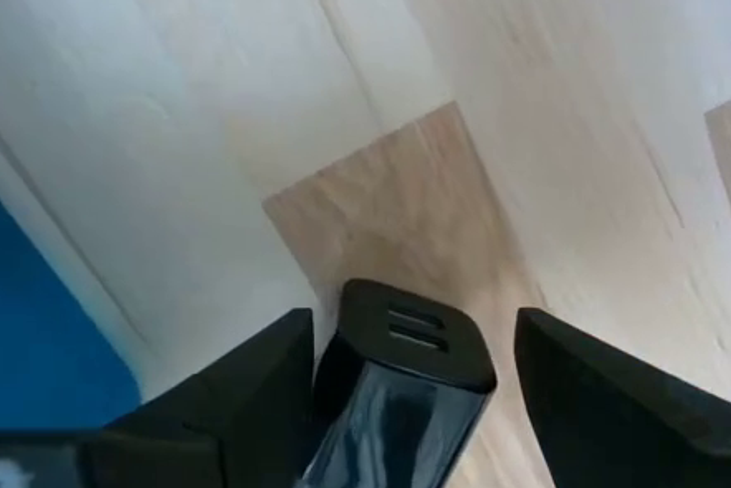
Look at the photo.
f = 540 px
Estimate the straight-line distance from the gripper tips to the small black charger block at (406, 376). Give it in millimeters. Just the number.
16

